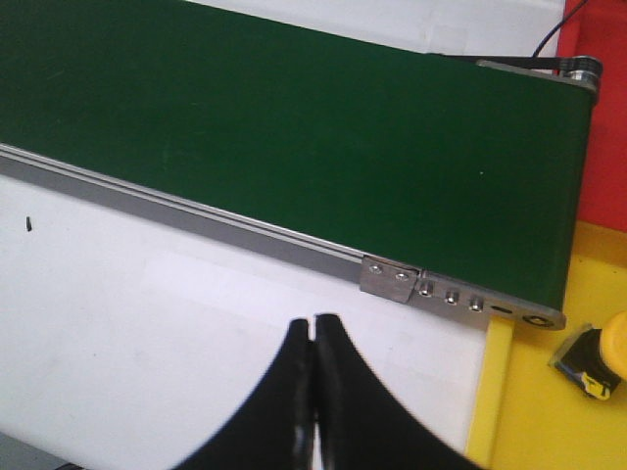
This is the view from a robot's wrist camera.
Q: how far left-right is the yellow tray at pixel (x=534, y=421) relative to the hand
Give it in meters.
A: Approximately 0.135 m right.
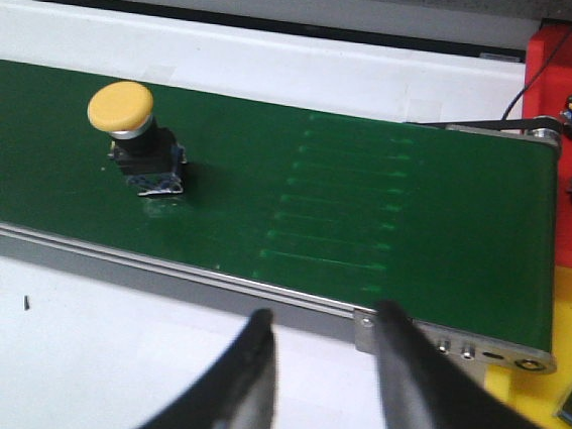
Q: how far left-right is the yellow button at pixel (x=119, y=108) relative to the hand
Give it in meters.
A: Approximately 0.118 m left.
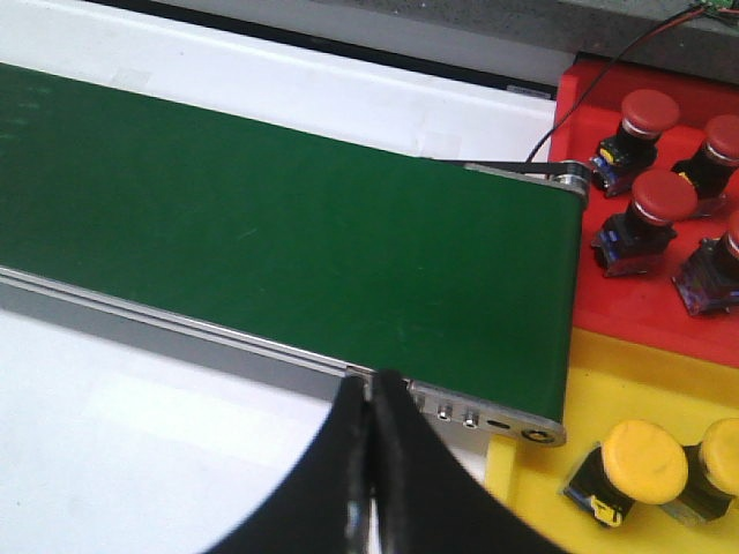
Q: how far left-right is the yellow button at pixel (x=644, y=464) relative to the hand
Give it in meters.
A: Approximately 0.123 m right.
